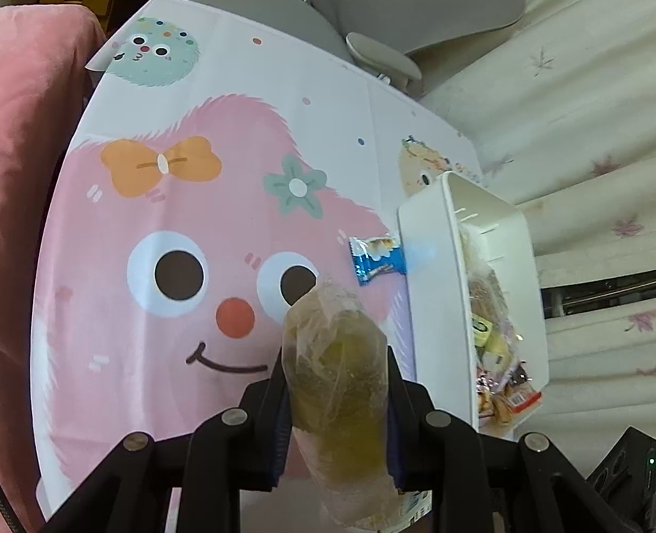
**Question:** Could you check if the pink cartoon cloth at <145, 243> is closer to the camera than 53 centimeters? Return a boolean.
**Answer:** true

